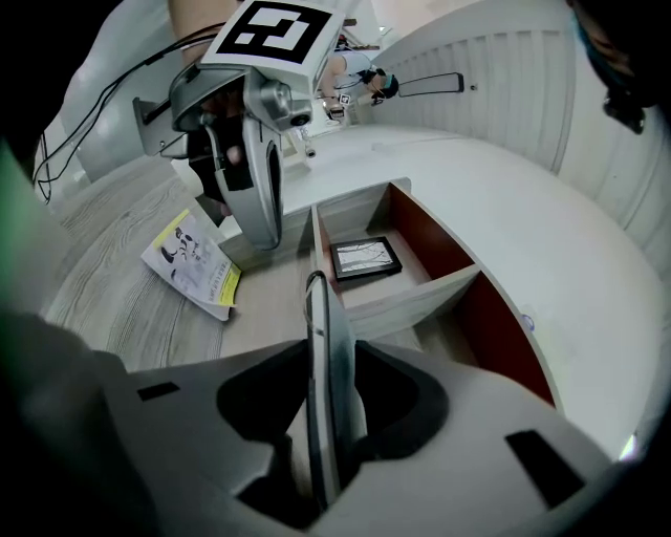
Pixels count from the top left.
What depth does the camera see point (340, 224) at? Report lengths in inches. Roughly 17.6 inches.
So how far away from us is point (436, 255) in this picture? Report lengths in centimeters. Roughly 27.3 centimeters.
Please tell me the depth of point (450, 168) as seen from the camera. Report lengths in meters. Roughly 0.650 meters.
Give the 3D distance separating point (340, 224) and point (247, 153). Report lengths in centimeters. Roughly 37.6 centimeters.
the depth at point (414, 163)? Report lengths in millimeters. Roughly 772 millimeters.
